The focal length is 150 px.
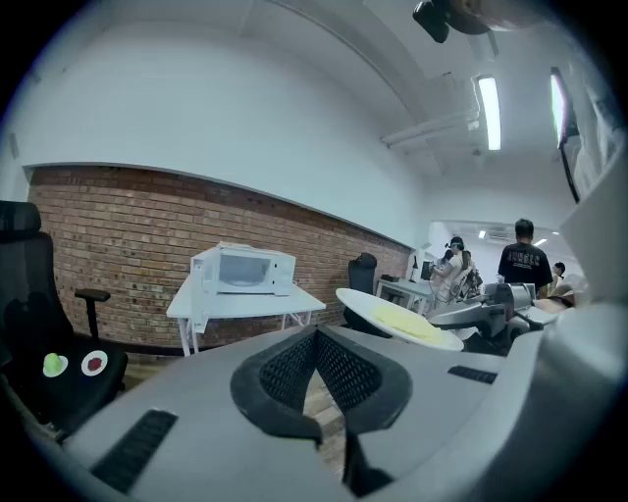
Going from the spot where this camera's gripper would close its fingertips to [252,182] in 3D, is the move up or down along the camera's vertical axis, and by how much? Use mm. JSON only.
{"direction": "up", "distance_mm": 554}

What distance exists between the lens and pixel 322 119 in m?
1.18

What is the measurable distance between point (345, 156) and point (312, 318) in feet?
5.98

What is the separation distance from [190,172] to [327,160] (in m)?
1.13

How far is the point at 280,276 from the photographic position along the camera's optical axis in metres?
0.86

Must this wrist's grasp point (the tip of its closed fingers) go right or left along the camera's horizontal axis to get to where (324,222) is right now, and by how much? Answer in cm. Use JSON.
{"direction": "right", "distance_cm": 9.7}

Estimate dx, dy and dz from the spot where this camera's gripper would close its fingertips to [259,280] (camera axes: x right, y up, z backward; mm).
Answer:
(-371, -136, -835)

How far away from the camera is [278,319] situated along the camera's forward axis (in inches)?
53.55

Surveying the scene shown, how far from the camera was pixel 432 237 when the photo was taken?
2711mm

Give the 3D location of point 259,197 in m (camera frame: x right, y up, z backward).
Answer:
(-0.446, 0.450, -1.130)

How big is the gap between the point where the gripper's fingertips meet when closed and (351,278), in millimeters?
1459

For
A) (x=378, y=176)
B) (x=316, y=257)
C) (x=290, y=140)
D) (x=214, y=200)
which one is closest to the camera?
(x=214, y=200)

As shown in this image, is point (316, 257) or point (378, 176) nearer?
point (316, 257)

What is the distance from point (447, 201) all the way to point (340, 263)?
2820 millimetres

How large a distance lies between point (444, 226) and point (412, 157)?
278.8cm

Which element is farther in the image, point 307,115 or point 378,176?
point 378,176

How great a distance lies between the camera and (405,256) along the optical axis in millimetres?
2769

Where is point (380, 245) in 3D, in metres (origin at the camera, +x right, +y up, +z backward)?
(1.007, 0.107, -2.153)

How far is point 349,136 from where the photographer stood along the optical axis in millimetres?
1398

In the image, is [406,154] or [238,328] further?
[406,154]

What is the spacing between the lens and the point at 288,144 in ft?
3.46

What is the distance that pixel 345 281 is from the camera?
1829mm

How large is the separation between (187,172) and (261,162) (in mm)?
515

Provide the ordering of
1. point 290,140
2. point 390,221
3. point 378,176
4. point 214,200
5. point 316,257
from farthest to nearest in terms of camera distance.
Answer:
point 390,221 > point 378,176 > point 316,257 > point 290,140 > point 214,200

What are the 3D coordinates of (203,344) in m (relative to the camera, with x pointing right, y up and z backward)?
(-0.951, -0.795, -0.981)

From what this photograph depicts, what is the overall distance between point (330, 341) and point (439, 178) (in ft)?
13.07

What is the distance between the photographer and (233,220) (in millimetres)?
1042
